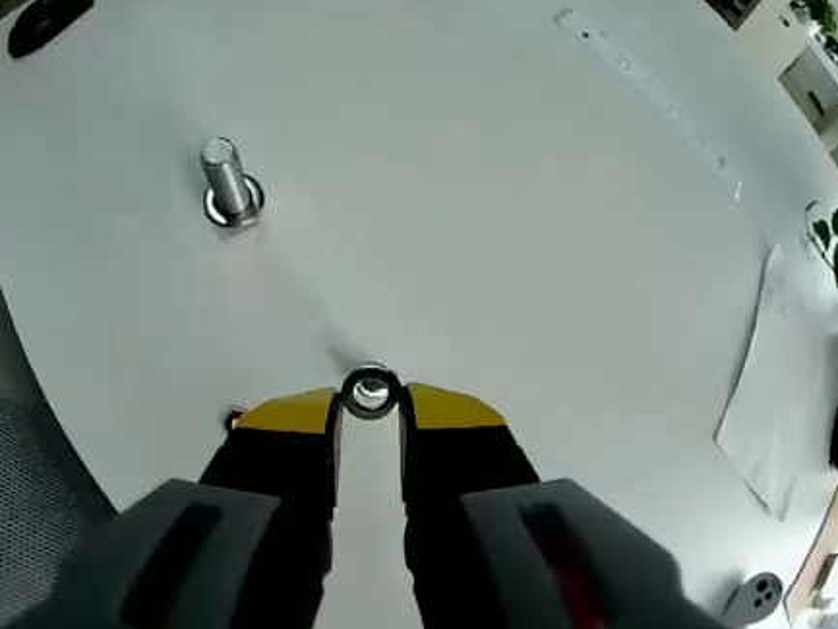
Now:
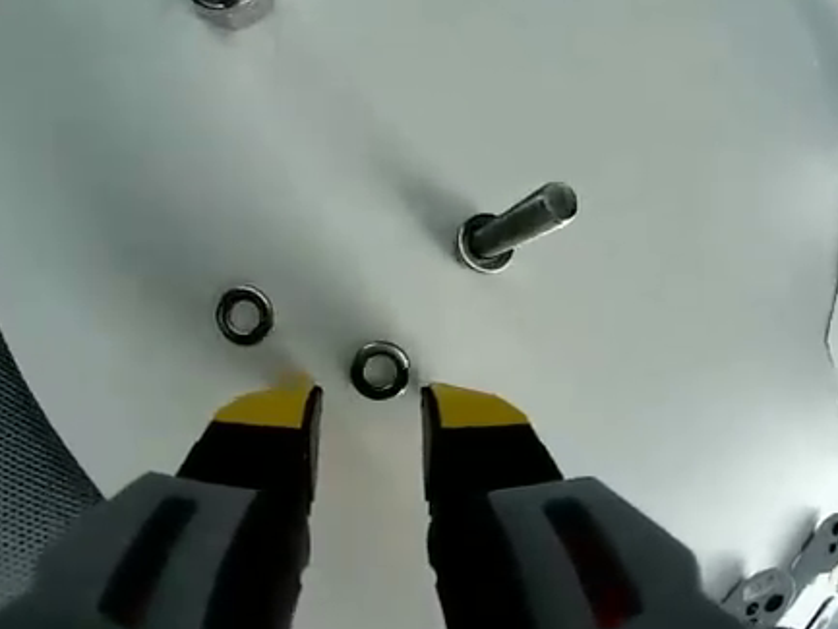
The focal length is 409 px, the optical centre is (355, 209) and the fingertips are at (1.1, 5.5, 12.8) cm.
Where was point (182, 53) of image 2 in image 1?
[195, 244]
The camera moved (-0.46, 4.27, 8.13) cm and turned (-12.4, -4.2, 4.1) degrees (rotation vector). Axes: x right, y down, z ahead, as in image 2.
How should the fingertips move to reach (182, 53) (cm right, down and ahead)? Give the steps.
In image 1: (195, 244)
Lens distortion: too large to triangulate
Estimated depth ≈ 15.2 cm
Right of the camera ≈ -7.2 cm
Down from the camera ≈ -6.6 cm
From the fingertips = (right, down, depth) - fingertips = (-7.2, -6.6, 15.2) - (1.1, 5.5, 12.8) = (-8.3, -12.1, 2.4) cm
If I closed now, would that point be between the fingertips? no
